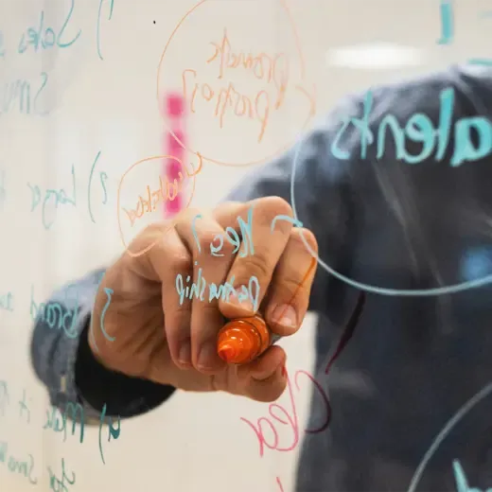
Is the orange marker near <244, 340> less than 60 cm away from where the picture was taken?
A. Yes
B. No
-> A
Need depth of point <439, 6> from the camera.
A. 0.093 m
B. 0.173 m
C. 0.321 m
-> C
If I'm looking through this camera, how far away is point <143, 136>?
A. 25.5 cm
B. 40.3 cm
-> B
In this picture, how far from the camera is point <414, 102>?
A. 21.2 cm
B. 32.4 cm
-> B
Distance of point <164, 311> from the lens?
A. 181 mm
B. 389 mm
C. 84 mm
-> B
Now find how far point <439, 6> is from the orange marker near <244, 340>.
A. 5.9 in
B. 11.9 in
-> A
